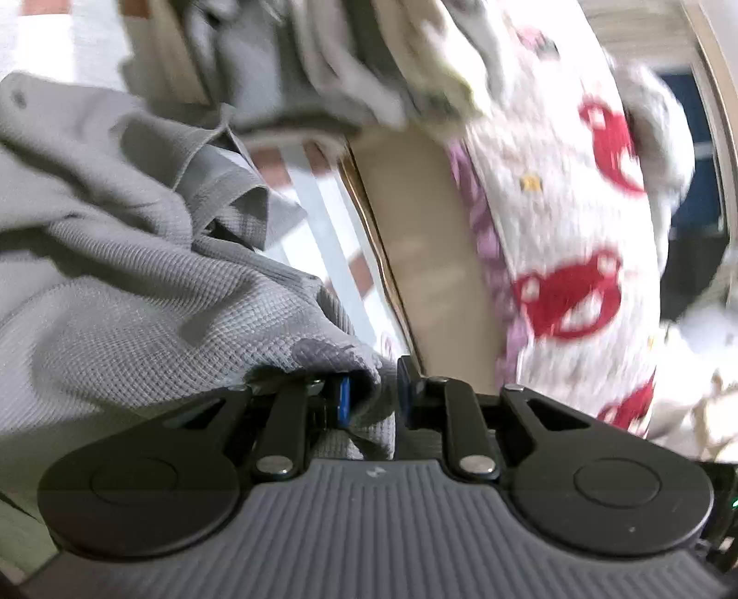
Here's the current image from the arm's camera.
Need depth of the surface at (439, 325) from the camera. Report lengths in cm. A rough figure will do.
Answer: The camera is 70 cm from the surface at (439, 325).
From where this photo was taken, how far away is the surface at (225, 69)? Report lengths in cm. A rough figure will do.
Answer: The surface at (225, 69) sits about 19 cm away.
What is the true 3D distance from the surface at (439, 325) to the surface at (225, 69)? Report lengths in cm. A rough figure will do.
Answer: ~61 cm
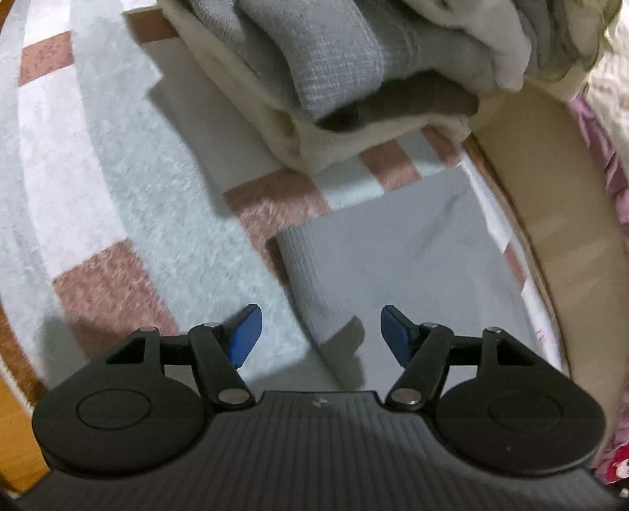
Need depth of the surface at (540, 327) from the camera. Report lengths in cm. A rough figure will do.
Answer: The camera is 35 cm from the surface at (540, 327).
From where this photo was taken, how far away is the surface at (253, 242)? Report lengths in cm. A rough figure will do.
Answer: The surface at (253, 242) sits about 17 cm away.
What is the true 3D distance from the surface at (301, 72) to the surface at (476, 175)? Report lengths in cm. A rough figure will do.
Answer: ~37 cm
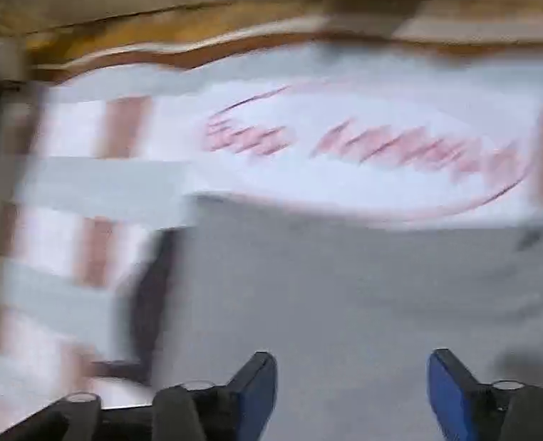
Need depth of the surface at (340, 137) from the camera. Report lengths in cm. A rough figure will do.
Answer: The camera is 38 cm from the surface at (340, 137).
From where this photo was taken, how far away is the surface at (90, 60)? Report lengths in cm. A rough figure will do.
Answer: The surface at (90, 60) sits about 60 cm away.
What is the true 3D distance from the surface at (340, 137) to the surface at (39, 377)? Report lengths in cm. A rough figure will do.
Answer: ~45 cm
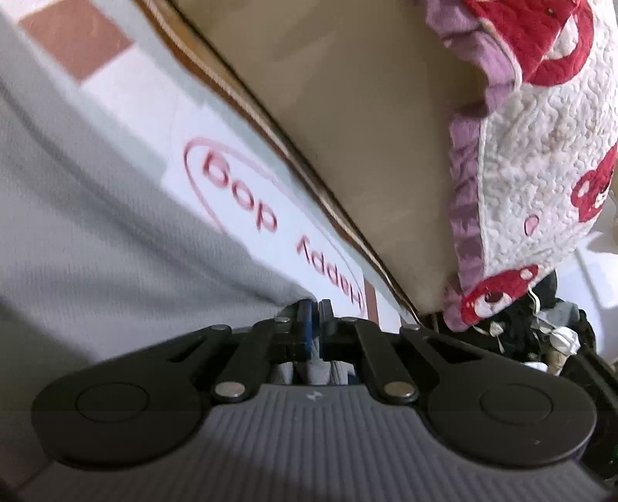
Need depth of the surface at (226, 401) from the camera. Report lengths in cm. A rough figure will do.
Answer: The camera is 6 cm from the surface at (226, 401).
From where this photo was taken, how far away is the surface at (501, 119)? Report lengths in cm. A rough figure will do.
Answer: The surface at (501, 119) sits about 27 cm away.
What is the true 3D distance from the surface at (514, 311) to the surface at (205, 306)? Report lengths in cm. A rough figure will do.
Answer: ~82 cm
